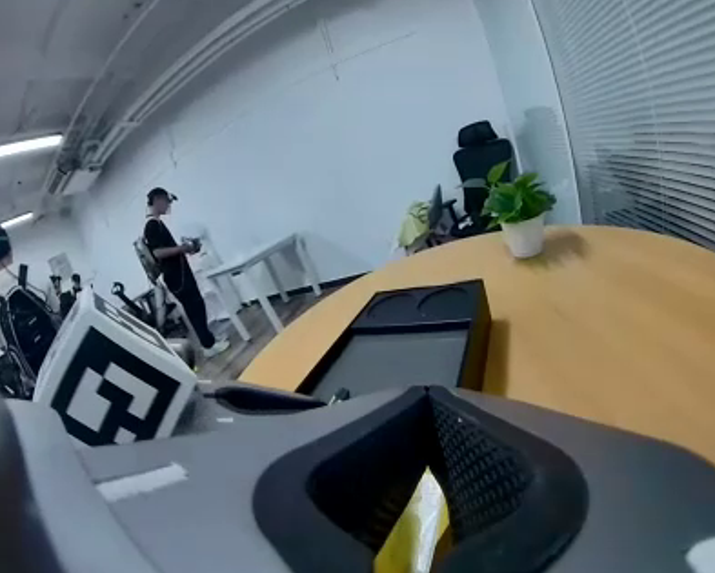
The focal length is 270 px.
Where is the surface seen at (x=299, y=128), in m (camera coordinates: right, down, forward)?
(-0.641, -1.533, 2.505)

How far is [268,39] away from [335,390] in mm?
3306

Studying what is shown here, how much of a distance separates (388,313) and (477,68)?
2407mm

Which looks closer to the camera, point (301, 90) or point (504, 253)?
point (504, 253)

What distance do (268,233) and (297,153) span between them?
990 millimetres

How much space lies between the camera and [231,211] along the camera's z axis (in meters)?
3.22

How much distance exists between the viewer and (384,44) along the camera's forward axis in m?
1.88

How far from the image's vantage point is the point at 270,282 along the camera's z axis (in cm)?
351.2

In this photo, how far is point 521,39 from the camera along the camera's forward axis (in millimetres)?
844

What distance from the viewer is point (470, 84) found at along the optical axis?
178.1 cm

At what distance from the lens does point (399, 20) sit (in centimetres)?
173.1

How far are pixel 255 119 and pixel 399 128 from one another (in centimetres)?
156.7

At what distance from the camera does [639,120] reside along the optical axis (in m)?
0.36

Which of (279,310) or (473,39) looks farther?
(279,310)

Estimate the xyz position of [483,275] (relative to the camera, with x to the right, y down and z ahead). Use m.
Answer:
(0.276, -0.019, 0.566)

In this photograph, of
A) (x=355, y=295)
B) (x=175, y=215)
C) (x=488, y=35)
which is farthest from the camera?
(x=175, y=215)

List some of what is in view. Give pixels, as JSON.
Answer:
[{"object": "thin yellow strip", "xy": [417, 548]}]

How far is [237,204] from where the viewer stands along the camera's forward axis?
10.336 ft
